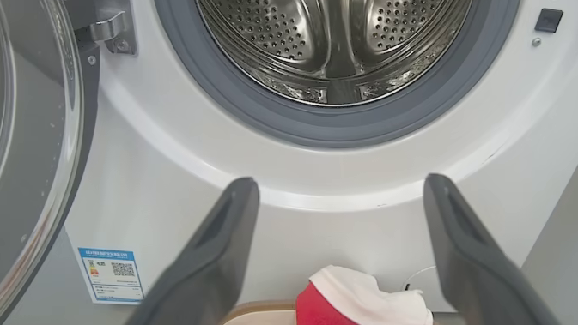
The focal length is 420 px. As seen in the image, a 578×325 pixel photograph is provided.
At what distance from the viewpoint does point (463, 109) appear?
395 millimetres

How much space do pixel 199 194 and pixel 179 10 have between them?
19.1cm

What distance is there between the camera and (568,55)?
1.135ft

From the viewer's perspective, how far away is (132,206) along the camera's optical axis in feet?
1.548

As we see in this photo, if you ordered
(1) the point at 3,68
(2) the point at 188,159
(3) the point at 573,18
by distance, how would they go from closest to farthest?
(1) the point at 3,68, (3) the point at 573,18, (2) the point at 188,159

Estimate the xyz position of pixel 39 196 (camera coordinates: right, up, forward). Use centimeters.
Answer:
(-13.5, -1.8, 24.5)

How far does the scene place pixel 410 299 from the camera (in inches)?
17.32

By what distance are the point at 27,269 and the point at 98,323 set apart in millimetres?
385

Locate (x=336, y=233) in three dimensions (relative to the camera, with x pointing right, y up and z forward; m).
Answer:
(0.054, -0.079, 0.480)

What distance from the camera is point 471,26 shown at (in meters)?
0.363

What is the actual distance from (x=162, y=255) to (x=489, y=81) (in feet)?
1.340

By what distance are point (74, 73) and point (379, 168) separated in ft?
1.003

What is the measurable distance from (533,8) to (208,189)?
0.356 m

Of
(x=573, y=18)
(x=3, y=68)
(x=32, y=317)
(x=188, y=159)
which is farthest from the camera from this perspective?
(x=32, y=317)

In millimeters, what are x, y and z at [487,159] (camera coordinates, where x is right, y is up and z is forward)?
(203, 3, 410)

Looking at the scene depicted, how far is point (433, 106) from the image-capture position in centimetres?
39.5

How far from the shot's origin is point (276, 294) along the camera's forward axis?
54.9 centimetres

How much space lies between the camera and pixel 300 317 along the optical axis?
44.2 cm

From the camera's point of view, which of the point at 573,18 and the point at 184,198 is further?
the point at 184,198

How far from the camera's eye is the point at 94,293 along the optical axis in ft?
1.891

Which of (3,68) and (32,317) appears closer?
(3,68)

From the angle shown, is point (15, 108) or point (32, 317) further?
point (32, 317)

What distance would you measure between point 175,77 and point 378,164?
0.220 meters
